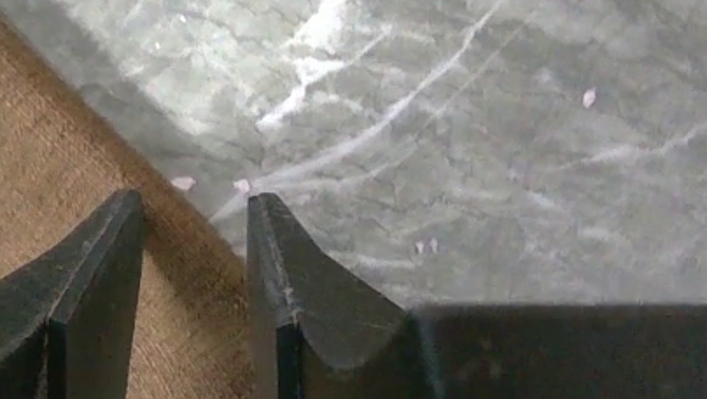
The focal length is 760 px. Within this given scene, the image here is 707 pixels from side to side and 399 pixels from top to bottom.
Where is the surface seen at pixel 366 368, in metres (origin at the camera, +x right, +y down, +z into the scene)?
(0.000, 0.009, 0.042)

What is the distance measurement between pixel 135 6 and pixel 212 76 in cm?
2.4

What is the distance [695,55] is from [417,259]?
6.9 centimetres

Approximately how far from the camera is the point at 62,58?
16.3cm

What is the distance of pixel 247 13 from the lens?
161mm

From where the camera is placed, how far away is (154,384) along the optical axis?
164mm

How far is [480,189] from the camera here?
167 millimetres

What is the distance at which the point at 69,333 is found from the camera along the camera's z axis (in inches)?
3.21

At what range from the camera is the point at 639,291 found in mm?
170

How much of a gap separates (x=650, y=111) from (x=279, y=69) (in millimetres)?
76

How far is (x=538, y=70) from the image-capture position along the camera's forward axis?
16.3 centimetres

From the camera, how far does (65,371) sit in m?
0.079

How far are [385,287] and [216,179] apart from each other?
0.044 m

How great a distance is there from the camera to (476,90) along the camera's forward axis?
164mm

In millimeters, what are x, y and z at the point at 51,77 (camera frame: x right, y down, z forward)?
(-67, -27, 158)

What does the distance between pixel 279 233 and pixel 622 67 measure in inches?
3.41

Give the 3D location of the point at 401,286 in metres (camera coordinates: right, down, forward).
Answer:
(0.009, 0.018, 0.170)

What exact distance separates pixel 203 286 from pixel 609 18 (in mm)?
101
